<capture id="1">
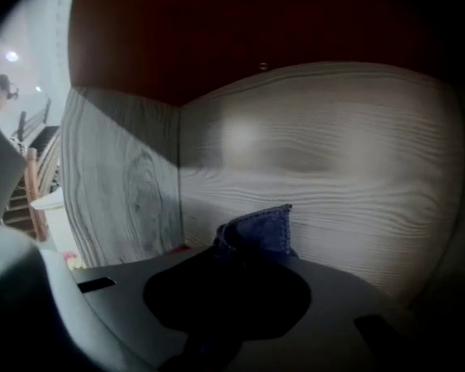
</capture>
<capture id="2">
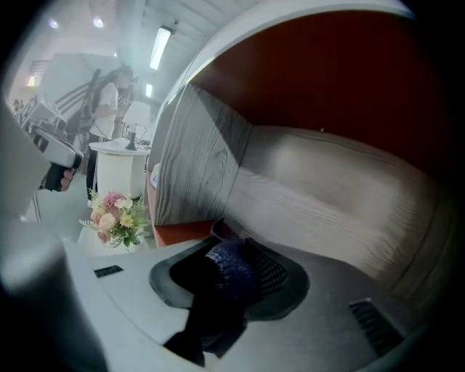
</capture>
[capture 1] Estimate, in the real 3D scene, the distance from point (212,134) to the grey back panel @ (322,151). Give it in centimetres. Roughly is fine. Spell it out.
Ten centimetres

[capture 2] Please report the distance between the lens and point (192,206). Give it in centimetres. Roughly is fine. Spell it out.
Eighteen centimetres

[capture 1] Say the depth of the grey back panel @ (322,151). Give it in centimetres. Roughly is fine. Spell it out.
Seven centimetres

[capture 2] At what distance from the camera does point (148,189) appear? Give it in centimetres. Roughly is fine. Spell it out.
Twenty-three centimetres

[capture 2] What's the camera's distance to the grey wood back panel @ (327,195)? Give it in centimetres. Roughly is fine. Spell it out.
Eleven centimetres

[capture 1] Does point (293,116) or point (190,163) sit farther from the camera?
Point (190,163)

